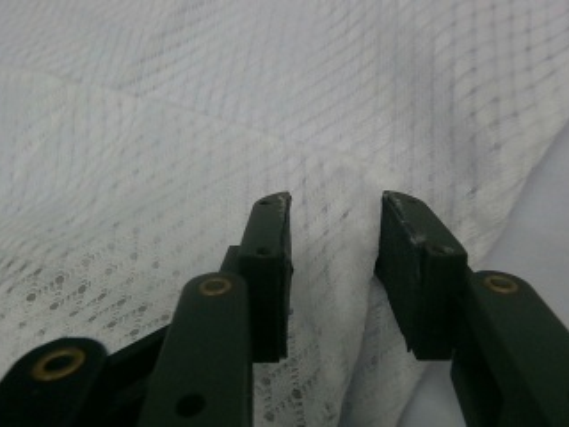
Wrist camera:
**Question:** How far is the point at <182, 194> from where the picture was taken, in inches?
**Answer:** The camera is 5.3 inches from the point at <182, 194>.

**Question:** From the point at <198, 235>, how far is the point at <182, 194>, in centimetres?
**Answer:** About 1.9 centimetres apart.

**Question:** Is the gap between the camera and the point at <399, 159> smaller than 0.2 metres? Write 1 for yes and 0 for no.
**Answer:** 1

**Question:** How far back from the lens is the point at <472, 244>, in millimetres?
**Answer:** About 92 millimetres.

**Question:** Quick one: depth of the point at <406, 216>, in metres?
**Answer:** The point at <406, 216> sits about 0.084 metres away.

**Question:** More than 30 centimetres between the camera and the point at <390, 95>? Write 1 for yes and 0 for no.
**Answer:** 0

